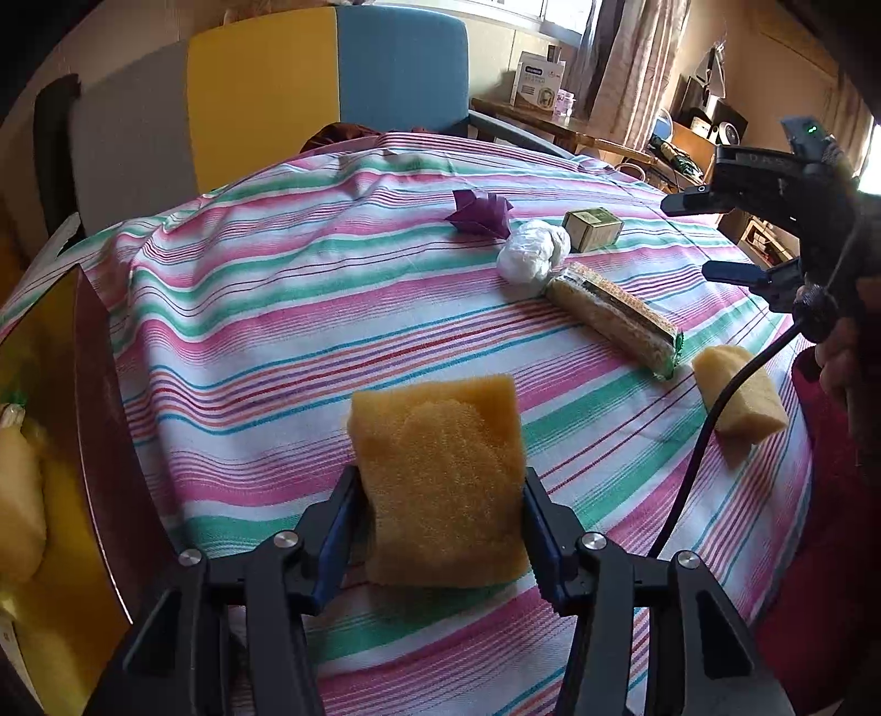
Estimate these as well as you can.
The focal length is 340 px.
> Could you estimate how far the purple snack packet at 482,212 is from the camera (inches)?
~9.7 inches
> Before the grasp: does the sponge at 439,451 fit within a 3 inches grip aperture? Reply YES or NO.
YES
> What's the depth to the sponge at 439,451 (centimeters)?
~10.3 centimeters
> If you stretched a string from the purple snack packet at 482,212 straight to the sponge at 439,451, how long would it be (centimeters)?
~21.9 centimeters
